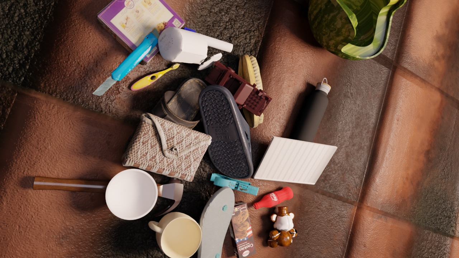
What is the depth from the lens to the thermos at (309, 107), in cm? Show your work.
Edge pixels: (326, 78), (300, 140)
True size across the view ≈ 19.6 cm
Size in pixels = √((326 − 300)² + (140 − 78)²) = 67 px
Focal length ≈ 330 px
Depth = focal length × true size / size in pixels = 330 × 19.6 / 67 = 96.5 cm
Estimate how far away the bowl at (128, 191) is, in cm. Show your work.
Edge pixels: (105, 194), (157, 194)
True size across the view ≈ 11.8 cm
Size in pixels = 157 − 105 = 52 px
Depth = focal length × true size / size in pixels = 330 × 11.8 / 52 = 74.9 cm
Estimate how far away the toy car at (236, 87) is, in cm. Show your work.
Edge pixels: (210, 71), (265, 109)
True size across the view ≈ 16.5 cm
Size in pixels = √((265 − 210)² + (109 − 71)²) = 67 px
Depth = focal length × true size / size in pixels = 330 × 16.5 / 67 = 81.3 cm
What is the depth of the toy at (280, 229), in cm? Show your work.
Edge pixels: (282, 206), (282, 246)
True size across the view ≈ 11.3 cm
Size in pixels = 246 − 206 = 40 px
Depth = focal length × true size / size in pixels = 330 × 11.3 / 40 = 93.2 cm
